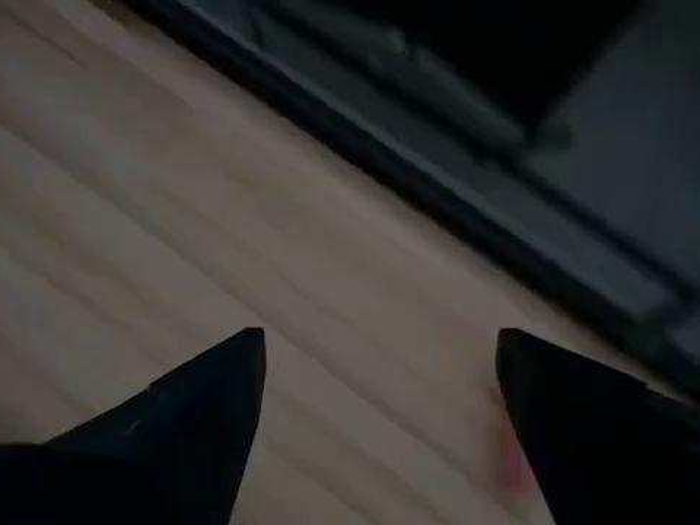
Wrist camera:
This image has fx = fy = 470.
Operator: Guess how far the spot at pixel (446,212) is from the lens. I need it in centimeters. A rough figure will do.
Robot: 35 cm.
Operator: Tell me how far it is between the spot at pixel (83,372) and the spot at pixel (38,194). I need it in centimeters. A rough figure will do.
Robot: approx 12 cm
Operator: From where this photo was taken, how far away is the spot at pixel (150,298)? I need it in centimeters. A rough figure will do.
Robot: Looks like 28 cm.
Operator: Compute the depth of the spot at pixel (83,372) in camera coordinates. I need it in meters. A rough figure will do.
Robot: Roughly 0.25 m.
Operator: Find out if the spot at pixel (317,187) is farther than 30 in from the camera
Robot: no
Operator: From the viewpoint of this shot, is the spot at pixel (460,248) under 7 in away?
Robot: no
